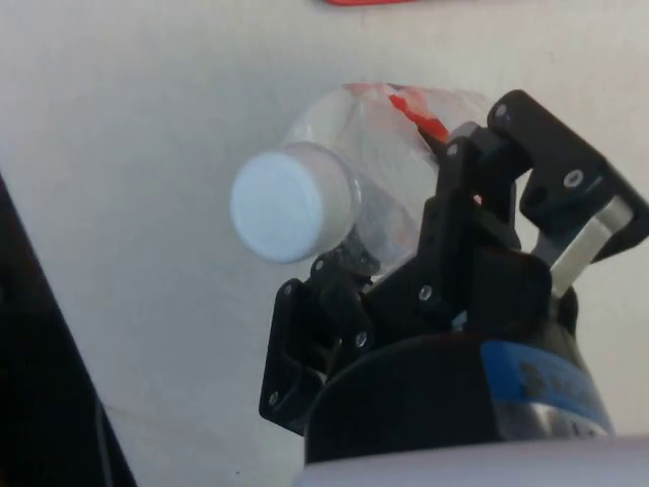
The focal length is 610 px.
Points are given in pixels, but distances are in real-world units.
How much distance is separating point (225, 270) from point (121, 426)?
24.5 cm

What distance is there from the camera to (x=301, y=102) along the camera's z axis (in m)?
0.44

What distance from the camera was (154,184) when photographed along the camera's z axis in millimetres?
484

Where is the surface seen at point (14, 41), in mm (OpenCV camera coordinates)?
(-214, -146, 427)

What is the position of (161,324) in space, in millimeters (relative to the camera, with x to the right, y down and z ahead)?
(-150, 64, 566)

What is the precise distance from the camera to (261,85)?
0.43 meters

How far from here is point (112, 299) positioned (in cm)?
55.3

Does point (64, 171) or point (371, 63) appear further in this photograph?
point (64, 171)

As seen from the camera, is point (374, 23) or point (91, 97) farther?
point (91, 97)

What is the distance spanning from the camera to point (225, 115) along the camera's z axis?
449mm

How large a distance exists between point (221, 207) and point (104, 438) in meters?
0.33

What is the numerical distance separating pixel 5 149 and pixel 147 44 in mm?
148

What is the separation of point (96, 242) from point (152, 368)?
147 millimetres

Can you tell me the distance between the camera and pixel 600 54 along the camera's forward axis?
0.41 metres

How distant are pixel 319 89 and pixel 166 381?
0.34 m

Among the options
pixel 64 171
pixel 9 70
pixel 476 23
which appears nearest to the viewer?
pixel 476 23

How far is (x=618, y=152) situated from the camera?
44.7 centimetres

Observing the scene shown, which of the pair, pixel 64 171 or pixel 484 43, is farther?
pixel 64 171

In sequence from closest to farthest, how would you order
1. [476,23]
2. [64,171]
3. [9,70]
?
1. [476,23]
2. [9,70]
3. [64,171]

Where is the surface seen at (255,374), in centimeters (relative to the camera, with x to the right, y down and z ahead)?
(-6.8, 11.7, 59.6)

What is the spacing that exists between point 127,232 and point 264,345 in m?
0.16

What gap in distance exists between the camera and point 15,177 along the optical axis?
0.49 meters

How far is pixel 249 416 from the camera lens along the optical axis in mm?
630
